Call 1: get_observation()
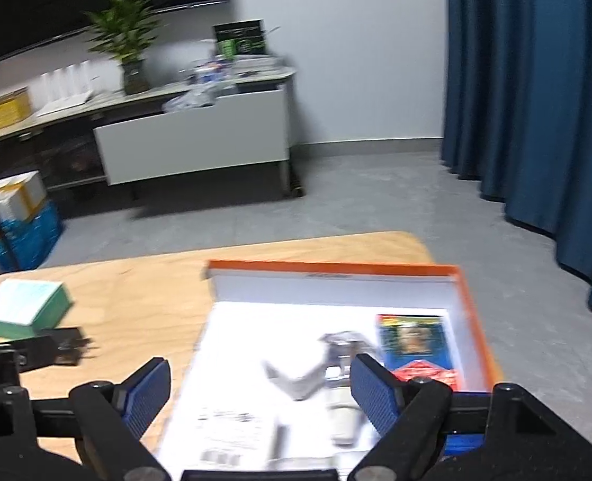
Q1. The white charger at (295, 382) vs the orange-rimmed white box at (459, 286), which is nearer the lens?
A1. The white charger.

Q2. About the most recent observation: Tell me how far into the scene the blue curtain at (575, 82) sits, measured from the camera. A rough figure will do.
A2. 86 centimetres.

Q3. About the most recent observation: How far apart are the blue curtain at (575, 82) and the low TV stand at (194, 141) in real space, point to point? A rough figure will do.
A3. 118 centimetres.

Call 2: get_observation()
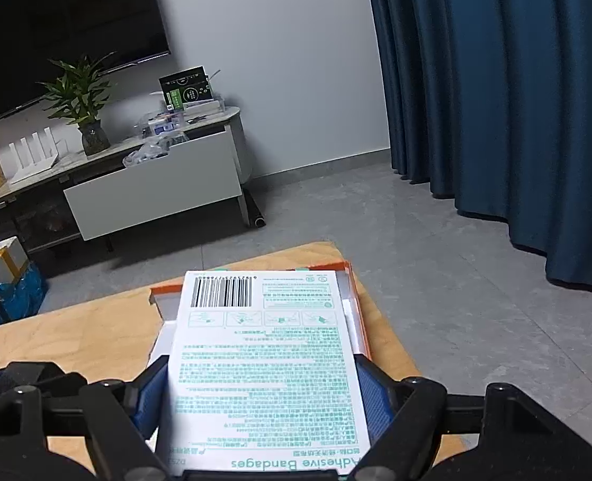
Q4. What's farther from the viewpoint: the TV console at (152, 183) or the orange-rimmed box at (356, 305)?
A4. The TV console.

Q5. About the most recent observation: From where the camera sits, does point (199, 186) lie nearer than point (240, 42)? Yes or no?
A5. Yes.

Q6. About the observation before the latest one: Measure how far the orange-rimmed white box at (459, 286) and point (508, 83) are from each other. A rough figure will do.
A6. 117 centimetres.

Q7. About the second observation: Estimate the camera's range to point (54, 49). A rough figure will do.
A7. 126 centimetres.

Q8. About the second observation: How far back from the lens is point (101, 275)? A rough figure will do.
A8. 139 centimetres.

